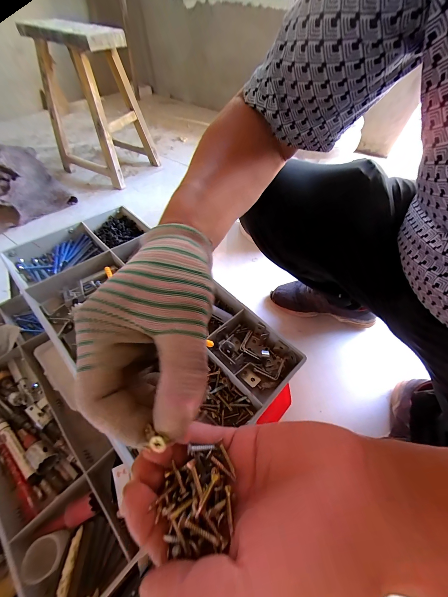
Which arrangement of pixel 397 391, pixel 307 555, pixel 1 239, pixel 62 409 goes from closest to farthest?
pixel 307 555 < pixel 62 409 < pixel 397 391 < pixel 1 239

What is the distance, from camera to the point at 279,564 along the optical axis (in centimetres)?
9.5

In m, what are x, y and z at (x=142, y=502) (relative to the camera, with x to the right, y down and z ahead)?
(-0.050, 0.125, 0.139)

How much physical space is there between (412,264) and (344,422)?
38.0 centimetres

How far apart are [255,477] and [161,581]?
2.67 inches

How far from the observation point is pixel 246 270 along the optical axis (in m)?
0.78

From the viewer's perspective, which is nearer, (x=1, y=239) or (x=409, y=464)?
(x=409, y=464)

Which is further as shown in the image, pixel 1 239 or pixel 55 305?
pixel 1 239

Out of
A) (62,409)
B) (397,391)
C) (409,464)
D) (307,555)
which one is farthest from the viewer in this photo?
(397,391)

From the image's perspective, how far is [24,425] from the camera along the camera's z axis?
0.989 ft

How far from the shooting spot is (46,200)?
33.66 inches

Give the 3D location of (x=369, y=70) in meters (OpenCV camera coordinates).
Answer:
(0.120, -0.188, 0.187)

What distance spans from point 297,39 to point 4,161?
1098 mm

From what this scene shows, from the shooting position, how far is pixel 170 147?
1.27m

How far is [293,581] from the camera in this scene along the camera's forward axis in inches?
3.59

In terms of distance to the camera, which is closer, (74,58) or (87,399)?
(87,399)

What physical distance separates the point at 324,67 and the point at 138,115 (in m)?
1.11

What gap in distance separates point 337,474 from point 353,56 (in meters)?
0.29

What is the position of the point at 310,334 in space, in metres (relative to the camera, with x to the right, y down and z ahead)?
(0.235, 0.098, 0.620)

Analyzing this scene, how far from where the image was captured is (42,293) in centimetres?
32.4

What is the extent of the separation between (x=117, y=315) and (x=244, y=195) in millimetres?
187

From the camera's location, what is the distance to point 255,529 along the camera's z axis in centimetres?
10.7

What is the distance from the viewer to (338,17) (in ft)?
0.54
